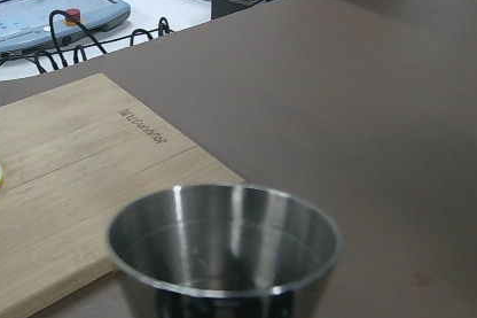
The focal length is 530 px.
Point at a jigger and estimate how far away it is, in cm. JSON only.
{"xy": [224, 264], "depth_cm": 17.5}
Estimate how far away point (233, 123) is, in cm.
53.3
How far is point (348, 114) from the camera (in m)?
0.54
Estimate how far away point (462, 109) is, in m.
0.55
